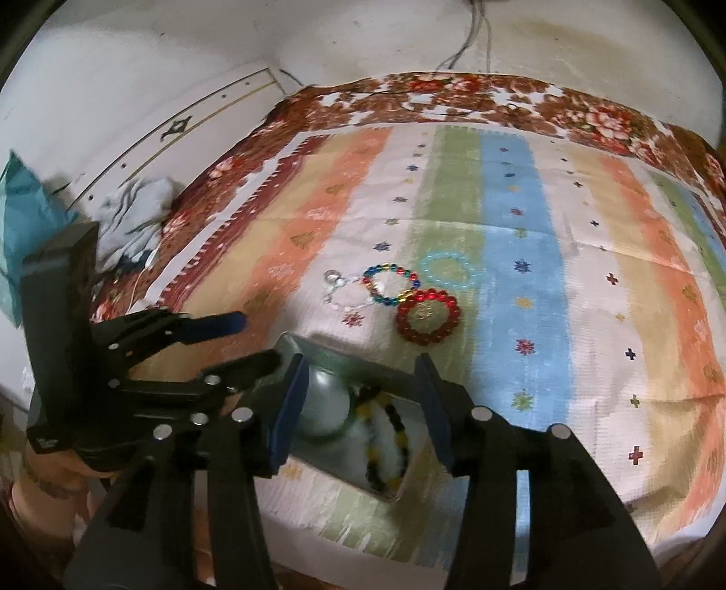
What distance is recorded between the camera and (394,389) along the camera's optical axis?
9.09 inches

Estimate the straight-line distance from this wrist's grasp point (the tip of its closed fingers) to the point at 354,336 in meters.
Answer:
0.171

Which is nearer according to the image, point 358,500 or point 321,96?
point 358,500

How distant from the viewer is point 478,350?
10.23 inches

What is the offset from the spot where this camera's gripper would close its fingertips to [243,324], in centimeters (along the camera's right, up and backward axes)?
(-9.4, 1.2, -7.3)

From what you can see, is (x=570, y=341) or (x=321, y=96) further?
(x=321, y=96)

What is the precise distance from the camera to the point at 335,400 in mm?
255

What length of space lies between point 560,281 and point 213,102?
46.68 inches

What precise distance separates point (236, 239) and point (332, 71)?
3.284 ft

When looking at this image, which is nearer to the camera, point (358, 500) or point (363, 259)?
point (358, 500)

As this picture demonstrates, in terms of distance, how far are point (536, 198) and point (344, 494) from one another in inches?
19.26

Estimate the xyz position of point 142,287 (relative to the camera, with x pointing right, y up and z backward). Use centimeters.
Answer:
(-42.6, 1.1, -41.5)

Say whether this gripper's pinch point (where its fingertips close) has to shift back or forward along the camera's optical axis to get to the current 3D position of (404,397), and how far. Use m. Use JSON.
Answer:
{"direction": "forward", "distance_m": 0.108}

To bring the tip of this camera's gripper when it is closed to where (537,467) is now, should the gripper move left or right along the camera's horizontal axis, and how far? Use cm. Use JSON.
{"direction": "right", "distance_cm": 4.9}

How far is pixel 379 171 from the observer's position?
0.511 meters

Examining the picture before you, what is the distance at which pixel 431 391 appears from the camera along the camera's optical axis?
95mm

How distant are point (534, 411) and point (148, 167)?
106.6 cm

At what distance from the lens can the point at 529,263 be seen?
1.016ft

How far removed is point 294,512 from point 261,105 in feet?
4.279

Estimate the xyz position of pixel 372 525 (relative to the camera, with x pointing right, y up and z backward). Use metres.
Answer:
(0.008, -0.198, -0.177)

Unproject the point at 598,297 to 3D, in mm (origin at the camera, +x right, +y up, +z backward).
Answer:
(292, -4, -254)

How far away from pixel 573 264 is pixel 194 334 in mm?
423

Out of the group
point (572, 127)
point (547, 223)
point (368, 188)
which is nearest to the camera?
point (547, 223)

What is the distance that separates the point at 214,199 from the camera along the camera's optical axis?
1.954 feet

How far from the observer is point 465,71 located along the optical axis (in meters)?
0.749

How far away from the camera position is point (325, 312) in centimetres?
32.4

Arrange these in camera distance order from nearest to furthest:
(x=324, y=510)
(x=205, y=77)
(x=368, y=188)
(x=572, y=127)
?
(x=324, y=510), (x=368, y=188), (x=572, y=127), (x=205, y=77)
